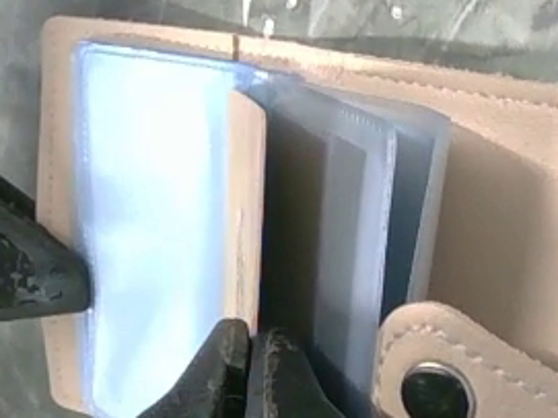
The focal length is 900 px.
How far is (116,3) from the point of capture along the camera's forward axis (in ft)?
0.763

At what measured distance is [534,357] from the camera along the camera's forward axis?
0.128 m

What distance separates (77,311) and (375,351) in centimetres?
11.2

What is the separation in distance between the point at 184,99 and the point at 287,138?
0.125ft

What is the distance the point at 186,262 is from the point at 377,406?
7.0 centimetres

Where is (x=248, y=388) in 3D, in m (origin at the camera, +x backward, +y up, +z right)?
(-0.116, -0.023, -0.004)

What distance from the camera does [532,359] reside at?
11.8cm

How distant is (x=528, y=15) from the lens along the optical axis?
135mm

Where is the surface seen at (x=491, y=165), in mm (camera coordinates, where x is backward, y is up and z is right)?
(-130, 6, 31)

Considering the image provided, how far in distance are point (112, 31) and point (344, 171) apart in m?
0.091

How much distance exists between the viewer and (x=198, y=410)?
10.2cm

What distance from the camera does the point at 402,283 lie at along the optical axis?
5.11 inches

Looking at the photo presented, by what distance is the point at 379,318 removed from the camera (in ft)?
0.428

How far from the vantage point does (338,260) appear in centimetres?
14.0

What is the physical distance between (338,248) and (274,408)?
42 mm

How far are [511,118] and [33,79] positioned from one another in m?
0.186

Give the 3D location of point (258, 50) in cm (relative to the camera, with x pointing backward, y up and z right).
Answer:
(-17.8, 3.1, -0.4)

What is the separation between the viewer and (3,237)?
214 mm
